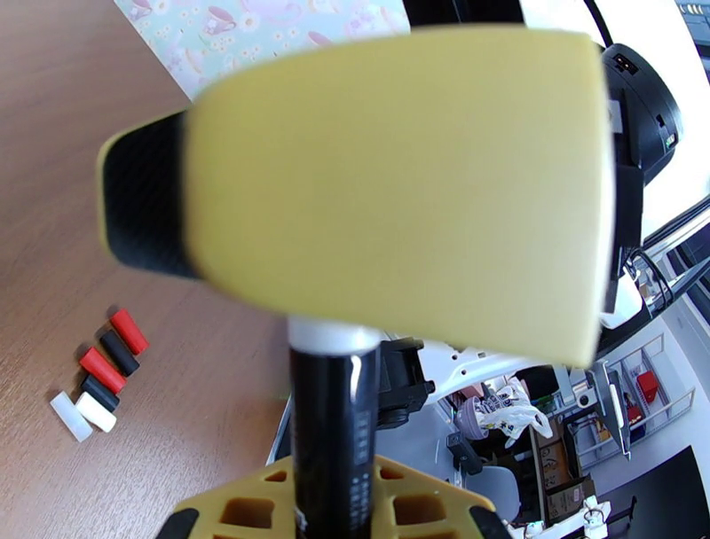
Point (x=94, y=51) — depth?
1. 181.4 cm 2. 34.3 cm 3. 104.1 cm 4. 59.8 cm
2. 34.3 cm
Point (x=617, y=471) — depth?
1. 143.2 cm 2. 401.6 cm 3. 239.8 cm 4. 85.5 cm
3. 239.8 cm
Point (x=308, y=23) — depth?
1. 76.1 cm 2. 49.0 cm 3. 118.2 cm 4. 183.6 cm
2. 49.0 cm
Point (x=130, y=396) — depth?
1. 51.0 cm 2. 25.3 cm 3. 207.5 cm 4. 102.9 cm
2. 25.3 cm
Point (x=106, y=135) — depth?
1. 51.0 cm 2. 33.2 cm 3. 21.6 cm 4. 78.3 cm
2. 33.2 cm
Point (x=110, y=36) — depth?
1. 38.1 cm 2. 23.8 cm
1. 38.1 cm
